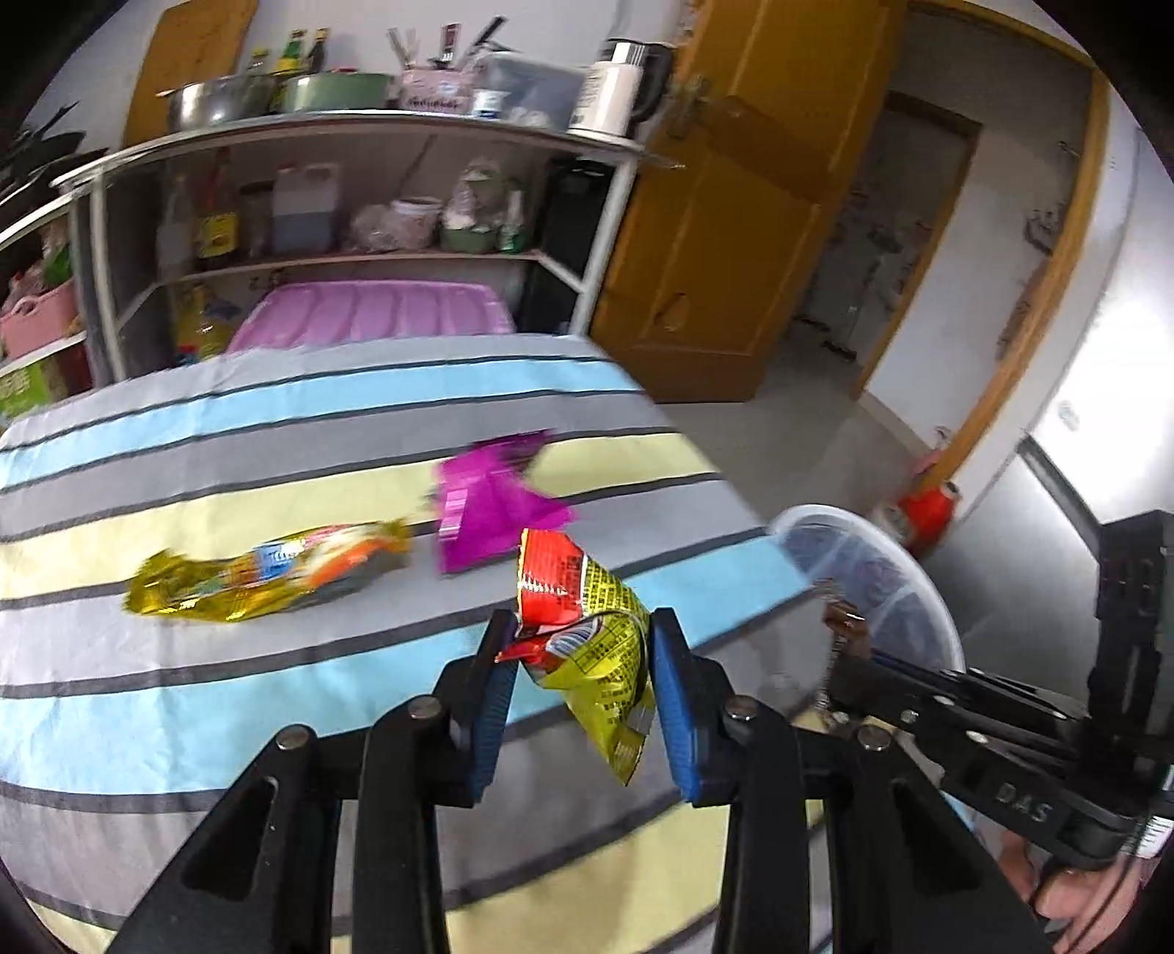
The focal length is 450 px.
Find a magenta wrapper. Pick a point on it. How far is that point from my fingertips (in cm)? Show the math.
Where the fingertips would meet: pixel (579, 621), depth ≈ 13.1 cm
Magenta wrapper: pixel (492, 511), depth ≈ 19.6 cm
Forward = object depth - fingertip depth = 19.6 - 13.1 = 6.5 cm
Right of the fingertips ≈ -3.8 cm
Down from the fingertips ≈ -3.1 cm
Straight-line distance = √(forward² + right² + down²) = √(6.5² + (-3.8)² + (-3.1)²) = 8.1 cm
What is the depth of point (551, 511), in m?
0.200
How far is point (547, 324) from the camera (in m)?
1.148
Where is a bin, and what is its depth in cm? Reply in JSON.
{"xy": [881, 558], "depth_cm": 39.0}
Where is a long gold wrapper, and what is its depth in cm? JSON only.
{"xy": [265, 577], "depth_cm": 14.8}
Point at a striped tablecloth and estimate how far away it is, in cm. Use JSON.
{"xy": [221, 705], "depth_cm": 11.6}
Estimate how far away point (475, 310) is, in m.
0.842
